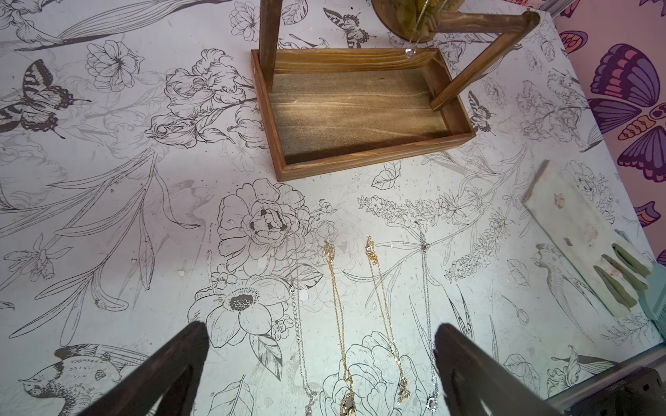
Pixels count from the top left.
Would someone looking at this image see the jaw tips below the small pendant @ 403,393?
no
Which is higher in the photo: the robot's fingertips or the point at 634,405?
the robot's fingertips
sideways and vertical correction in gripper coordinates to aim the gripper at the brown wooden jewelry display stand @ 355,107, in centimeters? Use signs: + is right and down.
4.8, -5.1
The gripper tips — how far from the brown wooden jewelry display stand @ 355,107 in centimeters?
31.4
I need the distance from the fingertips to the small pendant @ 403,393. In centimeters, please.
24.8
